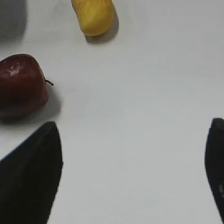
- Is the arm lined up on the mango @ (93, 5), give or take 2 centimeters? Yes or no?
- no
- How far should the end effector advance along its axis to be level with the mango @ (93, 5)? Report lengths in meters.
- 0.373 meters
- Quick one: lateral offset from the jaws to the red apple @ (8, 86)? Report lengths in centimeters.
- left: 14.2 centimeters
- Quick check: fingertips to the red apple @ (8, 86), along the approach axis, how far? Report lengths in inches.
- 8.7 inches
